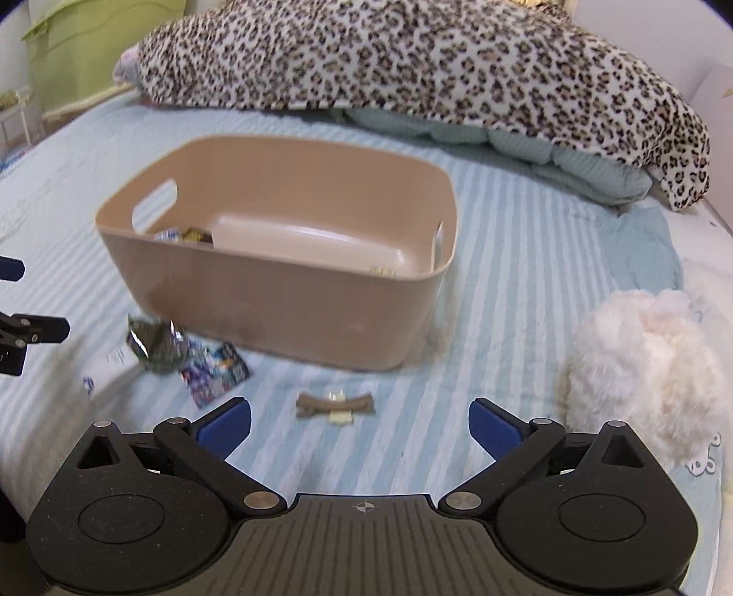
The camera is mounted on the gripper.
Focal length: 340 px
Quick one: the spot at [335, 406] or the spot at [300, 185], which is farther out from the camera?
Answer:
The spot at [300, 185].
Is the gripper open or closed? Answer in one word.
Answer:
Open
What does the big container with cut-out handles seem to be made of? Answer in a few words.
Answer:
Beige plastic
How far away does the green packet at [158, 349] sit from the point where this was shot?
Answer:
25.1 centimetres.
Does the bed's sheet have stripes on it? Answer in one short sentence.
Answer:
Yes, the sheet has blue and white stripes.
